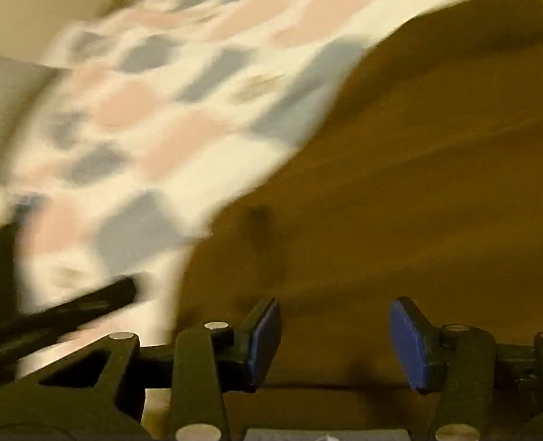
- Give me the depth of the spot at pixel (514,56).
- 8.8 in
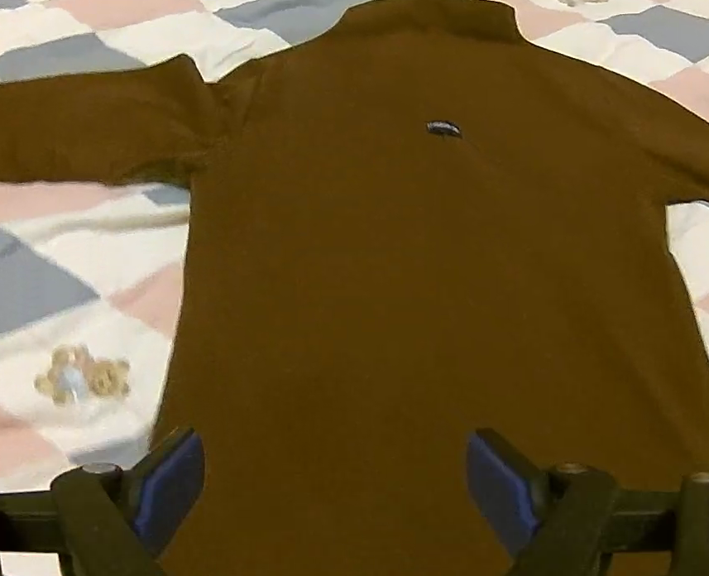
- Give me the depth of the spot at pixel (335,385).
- 16.4 in
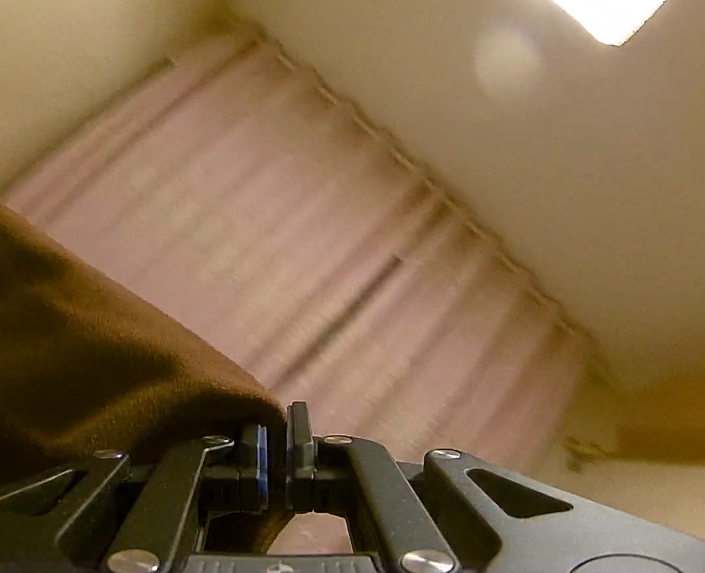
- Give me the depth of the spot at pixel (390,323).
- 85.3 in
